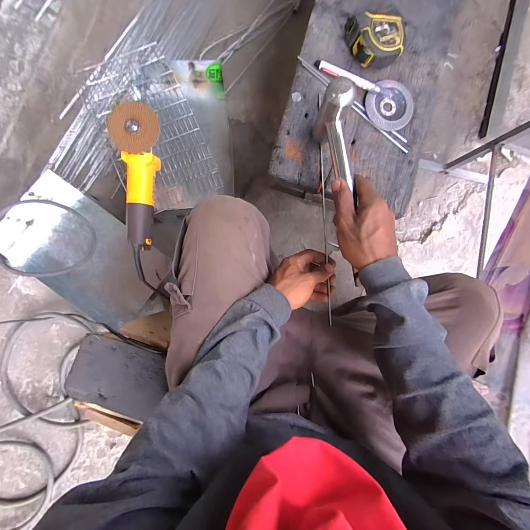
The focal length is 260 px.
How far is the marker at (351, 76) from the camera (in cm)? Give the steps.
Opposite edges: (315, 62), (380, 91)
Physical span across the view ≈ 11.4 cm
Span in the image = √((380 − 315)² + (91 − 62)²) = 71 px
Distance = focal length × physical span ÷ span in the image = 260 × 11.4 ÷ 71 = 41.7 cm
